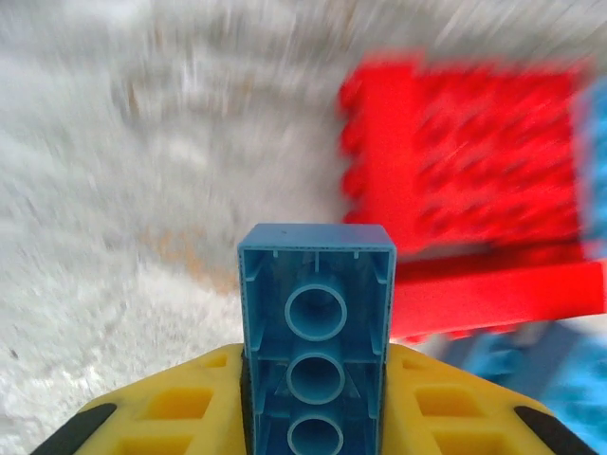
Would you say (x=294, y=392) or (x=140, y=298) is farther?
(x=140, y=298)

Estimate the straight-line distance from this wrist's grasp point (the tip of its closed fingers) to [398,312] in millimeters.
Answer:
46

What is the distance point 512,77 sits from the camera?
0.130 metres

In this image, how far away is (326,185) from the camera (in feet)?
0.501

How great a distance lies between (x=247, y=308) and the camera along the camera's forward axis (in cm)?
7.9

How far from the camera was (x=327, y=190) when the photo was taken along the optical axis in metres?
0.153

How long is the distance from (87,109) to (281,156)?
7.9 cm

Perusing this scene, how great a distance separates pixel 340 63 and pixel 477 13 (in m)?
0.058

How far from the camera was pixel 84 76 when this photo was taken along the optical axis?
5.73 inches

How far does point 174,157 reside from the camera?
0.491 ft

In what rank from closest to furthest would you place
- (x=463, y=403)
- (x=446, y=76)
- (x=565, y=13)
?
(x=463, y=403) < (x=446, y=76) < (x=565, y=13)

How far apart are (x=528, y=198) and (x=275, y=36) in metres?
0.114

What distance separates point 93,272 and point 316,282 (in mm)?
118

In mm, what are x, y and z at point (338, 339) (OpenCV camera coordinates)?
(7, 25, 85)

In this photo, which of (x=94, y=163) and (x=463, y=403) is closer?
(x=463, y=403)

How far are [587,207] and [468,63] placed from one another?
2.83 inches

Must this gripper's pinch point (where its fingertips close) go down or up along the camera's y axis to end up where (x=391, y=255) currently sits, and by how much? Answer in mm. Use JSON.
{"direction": "up", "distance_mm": 30}

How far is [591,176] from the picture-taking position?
135 millimetres

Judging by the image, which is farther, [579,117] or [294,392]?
[579,117]

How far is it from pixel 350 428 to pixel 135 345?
0.355 feet

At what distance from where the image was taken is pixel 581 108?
0.437 ft

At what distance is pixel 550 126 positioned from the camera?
133 millimetres

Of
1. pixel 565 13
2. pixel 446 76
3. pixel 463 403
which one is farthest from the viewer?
pixel 565 13

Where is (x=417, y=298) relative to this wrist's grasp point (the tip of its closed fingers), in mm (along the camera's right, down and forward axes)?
(36, -11, 35)

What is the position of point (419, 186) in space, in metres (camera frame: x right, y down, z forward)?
(0.037, -0.014, 0.123)

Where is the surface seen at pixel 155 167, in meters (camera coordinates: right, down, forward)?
(-0.062, -0.025, 0.150)

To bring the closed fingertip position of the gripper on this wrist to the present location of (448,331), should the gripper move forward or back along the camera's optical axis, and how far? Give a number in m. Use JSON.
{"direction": "forward", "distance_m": 0.037}
